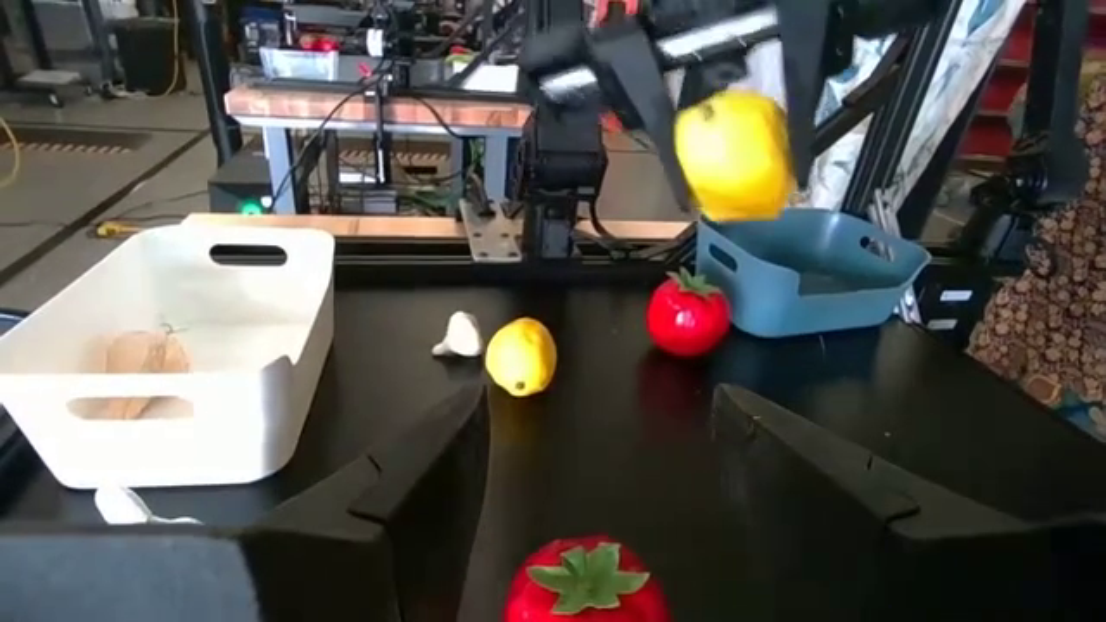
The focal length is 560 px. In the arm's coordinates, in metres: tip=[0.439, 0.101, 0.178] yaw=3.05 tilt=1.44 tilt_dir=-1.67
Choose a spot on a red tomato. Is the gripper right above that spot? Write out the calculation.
Red tomato: pixel (581, 581)
Spot straight below the gripper: below the picture
Error right in the picture: about 0.007 m
Error up in the picture: about 0.057 m
Picture right, in the arm's axes = (cos(yaw), sin(yaw)) = (cos(3.05), sin(3.05)) = (-0.996, 0.091)
Picture up, in the arm's axes = (-sin(yaw), cos(yaw)) = (-0.091, -0.996)
Move = error right * picture right + error up * picture up = 0.007 * (-0.996, 0.091) + 0.057 * (-0.091, -0.996) = (-0.012, -0.056) m
New position = tip + move = (0.439, 0.101) + (-0.012, -0.056) = (0.427, 0.045) m
Distance to move = sqrt((-0.012)^2 + (-0.056)^2) = 0.057 m
Lined up (within 0.02 m)? 0.057 >= 0.02, so no
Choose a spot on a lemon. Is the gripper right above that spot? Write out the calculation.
Lemon: pixel (521, 356)
Spot straight below the gripper: below the picture
Error right in the picture: about -0.029 m
Error up in the picture: about 0.250 m
Picture right, in the arm's axes = (cos(yaw), sin(yaw)) = (cos(3.05), sin(3.05)) = (-0.996, 0.091)
Picture up, in the arm's axes = (-sin(yaw), cos(yaw)) = (-0.091, -0.996)
Move = error right * picture right + error up * picture up = -0.029 * (-0.996, 0.091) + 0.250 * (-0.091, -0.996) = (0.006, -0.252) m
New position = tip + move = (0.439, 0.101) + (0.006, -0.252) = (0.445, -0.151) m
Distance to move = sqrt(0.006^2 + (-0.252)^2) = 0.252 m
Lined up (within 0.02 m)? 0.252 >= 0.02, so no
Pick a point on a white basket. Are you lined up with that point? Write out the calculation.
White basket: pixel (247, 313)
Spot straight below the gripper: below the picture
Error right in the picture: about -0.254 m
Error up in the picture: about 0.311 m
Picture right, in the arm's axes = (cos(yaw), sin(yaw)) = (cos(3.05), sin(3.05)) = (-0.996, 0.091)
Picture up, in the arm's axes = (-sin(yaw), cos(yaw)) = (-0.091, -0.996)
Move = error right * picture right + error up * picture up = -0.254 * (-0.996, 0.091) + 0.311 * (-0.091, -0.996) = (0.225, -0.333) m
New position = tip + move = (0.439, 0.101) + (0.225, -0.333) = (0.664, -0.232) m
Distance to move = sqrt(0.225^2 + (-0.333)^2) = 0.402 m
Lined up (within 0.02 m)? 0.402 >= 0.02, so no
